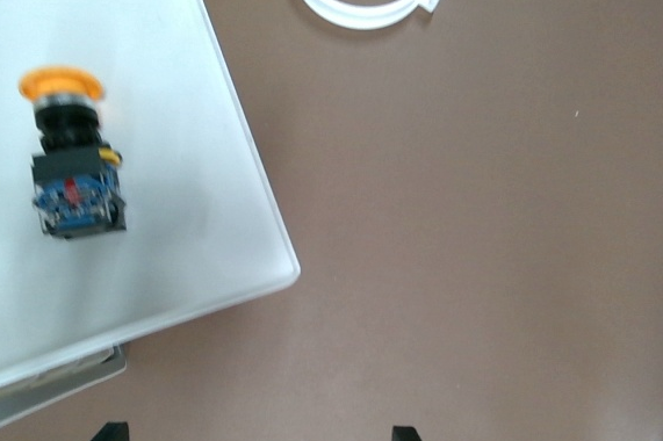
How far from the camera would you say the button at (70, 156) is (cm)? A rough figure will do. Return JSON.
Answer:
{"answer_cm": 22}
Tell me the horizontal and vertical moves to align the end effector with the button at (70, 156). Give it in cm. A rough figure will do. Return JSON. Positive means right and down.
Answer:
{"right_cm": -10, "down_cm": -11}
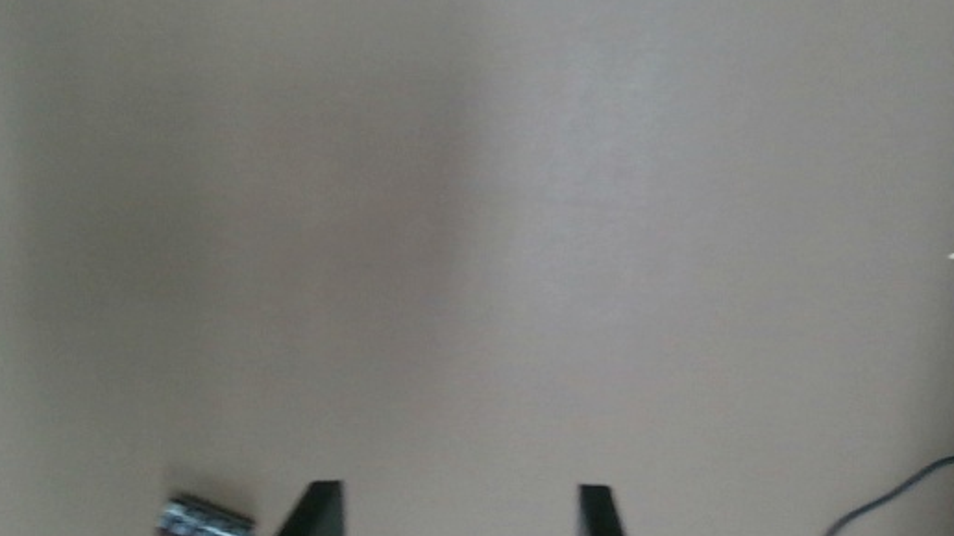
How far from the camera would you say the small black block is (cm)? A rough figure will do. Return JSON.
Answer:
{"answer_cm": 50}
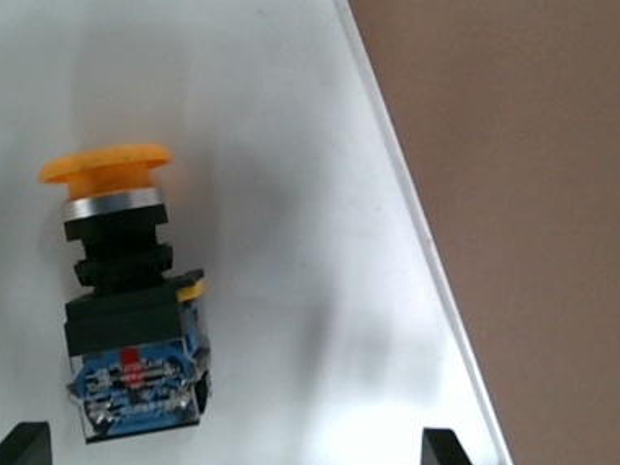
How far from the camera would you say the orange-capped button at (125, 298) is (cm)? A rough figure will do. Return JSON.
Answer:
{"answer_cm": 18}
